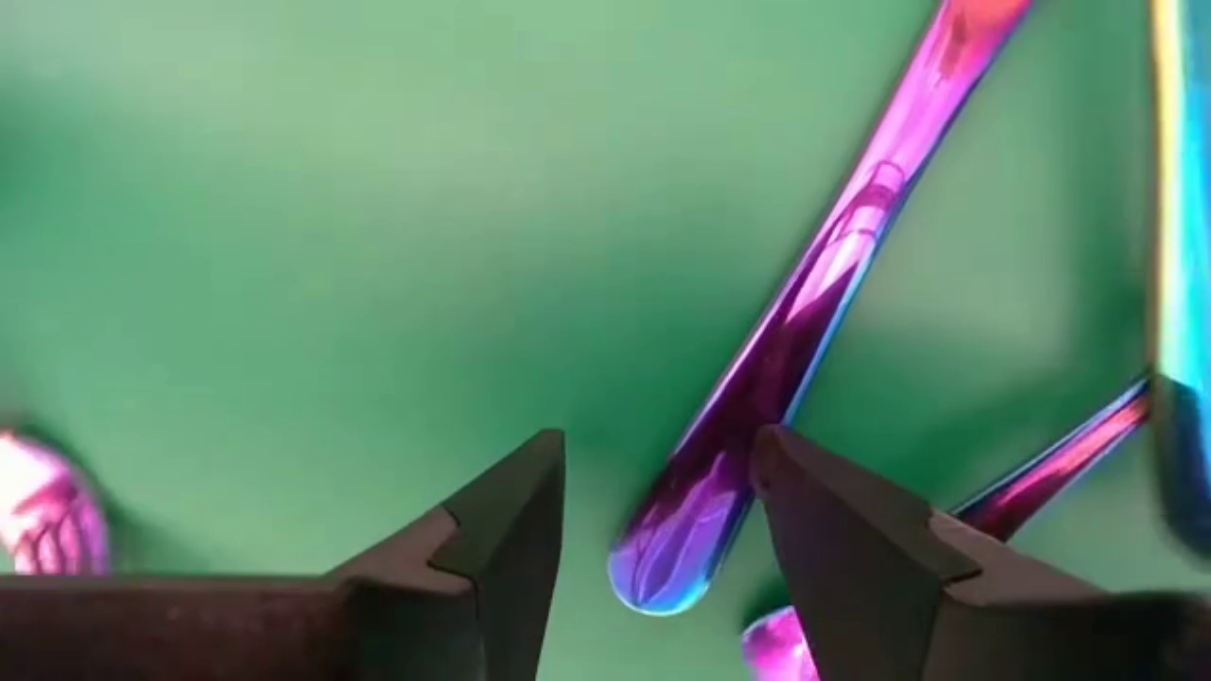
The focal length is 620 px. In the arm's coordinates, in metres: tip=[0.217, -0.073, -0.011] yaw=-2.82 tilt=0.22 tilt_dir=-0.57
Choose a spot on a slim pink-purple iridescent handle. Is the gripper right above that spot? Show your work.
Slim pink-purple iridescent handle: at (795, 341)
Going straight down, the gripper lands at: (667, 448)
Offset right in the image: about 0.021 m
Offset up in the image: about 0.021 m
Image right, in the arm's axes = (cos(yaw), sin(yaw)) = (cos(-2.82), sin(-2.82)) = (-0.949, -0.316)
Image up, in the arm's axes = (-sin(yaw), cos(yaw)) = (0.316, -0.949)
Move = offset right * image right + offset up * image up = 0.021 * (-0.949, -0.316) + 0.021 * (0.316, -0.949) = (-0.013, -0.027) m
New position = tip + move = (0.217, -0.073) + (-0.013, -0.027) = (0.204, -0.100) m
Length of the move = sqrt((-0.013)^2 + (-0.027)^2) = 0.030 m
Lined up (within 0.02 m)? 0.030 >= 0.02, so no
